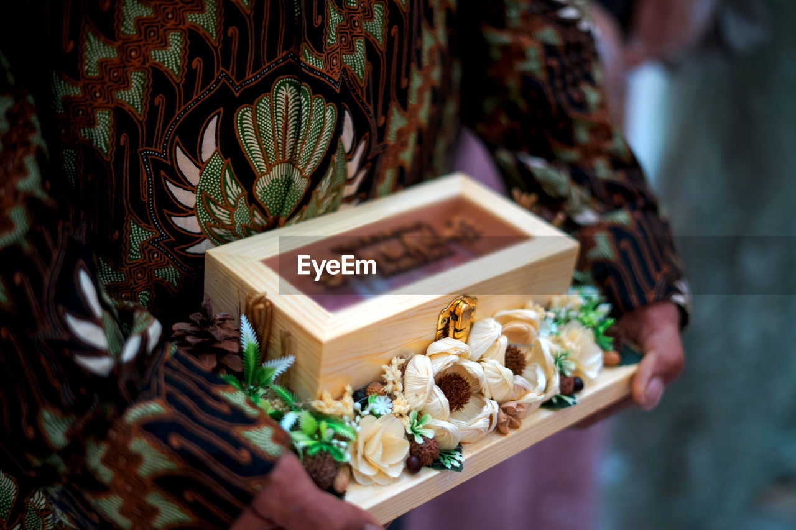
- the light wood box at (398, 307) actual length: 23.0 cm
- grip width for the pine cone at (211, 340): 4.5 cm
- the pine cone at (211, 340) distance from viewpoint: 57.1 cm
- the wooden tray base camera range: 59.5 cm
